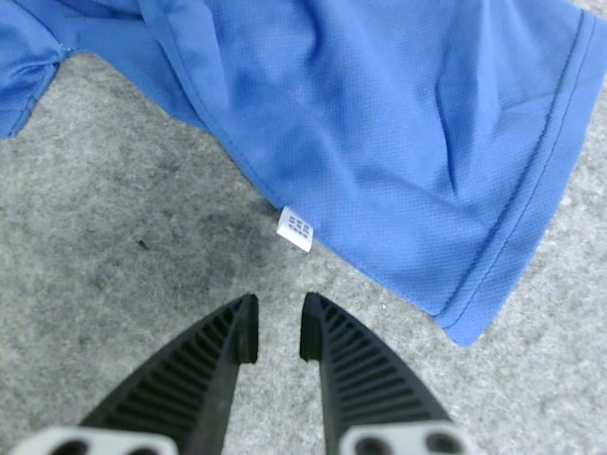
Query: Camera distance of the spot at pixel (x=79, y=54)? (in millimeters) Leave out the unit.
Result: 185
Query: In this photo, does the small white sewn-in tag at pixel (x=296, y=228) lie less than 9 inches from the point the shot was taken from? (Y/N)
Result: Y
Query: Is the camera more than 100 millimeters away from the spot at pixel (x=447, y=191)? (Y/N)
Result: Y
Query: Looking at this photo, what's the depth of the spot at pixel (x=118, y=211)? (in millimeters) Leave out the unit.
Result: 170
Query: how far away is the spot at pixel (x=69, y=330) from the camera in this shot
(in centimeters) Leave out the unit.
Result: 15.8
